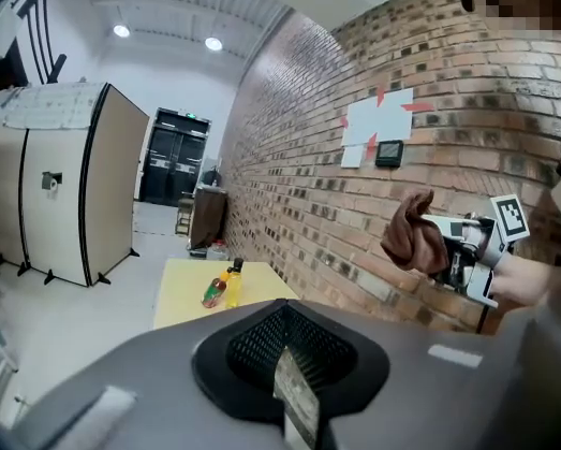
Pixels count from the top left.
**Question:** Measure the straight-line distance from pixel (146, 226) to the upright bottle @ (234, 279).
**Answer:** Roughly 11.9 feet.

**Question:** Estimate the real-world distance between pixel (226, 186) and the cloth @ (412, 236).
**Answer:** Roughly 9.7 feet.

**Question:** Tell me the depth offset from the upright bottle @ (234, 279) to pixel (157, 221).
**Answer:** Roughly 9.1 feet.

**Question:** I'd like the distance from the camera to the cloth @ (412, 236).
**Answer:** Roughly 0.6 feet.

